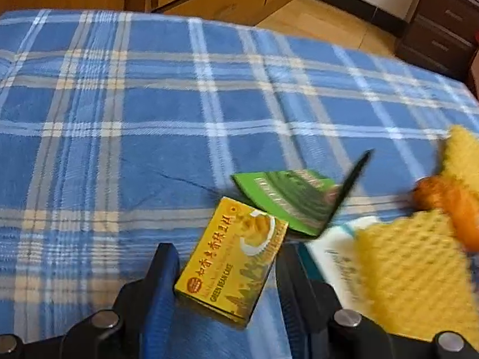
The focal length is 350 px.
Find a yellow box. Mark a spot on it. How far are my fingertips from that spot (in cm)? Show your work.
Where the fingertips would meet: pixel (229, 255), depth ≈ 13.1 cm
Yellow box: pixel (224, 276), depth ≈ 10.8 cm
Forward = object depth − fingertip depth = 10.8 − 13.1 = -2.3 cm
Right of the fingertips ≈ -0.2 cm
Down from the fingertips ≈ 0.1 cm
Total distance = √(forward² + right² + down²) = √((-2.3)² + (-0.2)² + 0.1²) = 2.3 cm
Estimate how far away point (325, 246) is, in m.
0.157
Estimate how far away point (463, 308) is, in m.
0.126
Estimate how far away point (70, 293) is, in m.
0.137
